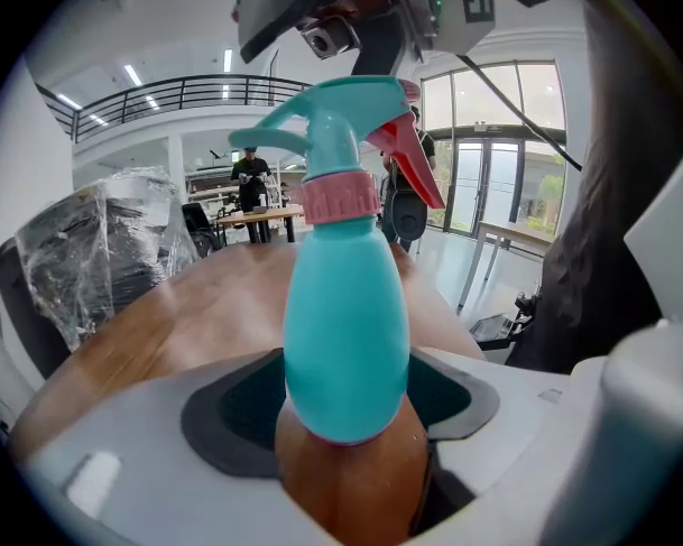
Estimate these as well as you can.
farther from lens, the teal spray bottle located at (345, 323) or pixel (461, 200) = Pixel (461, 200).
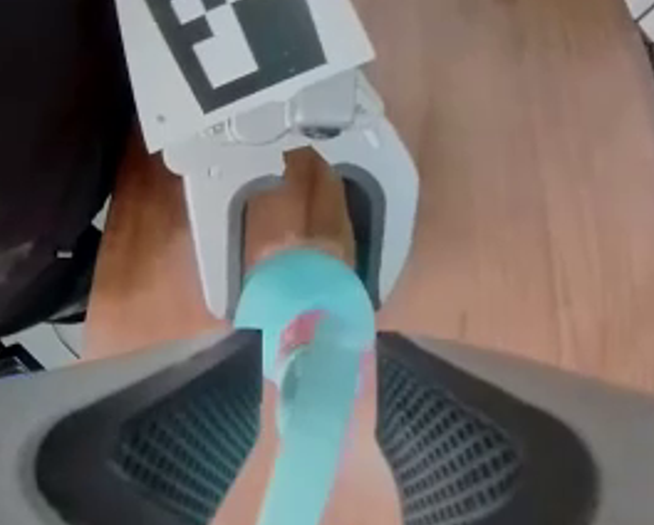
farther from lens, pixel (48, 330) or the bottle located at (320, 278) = Pixel (48, 330).
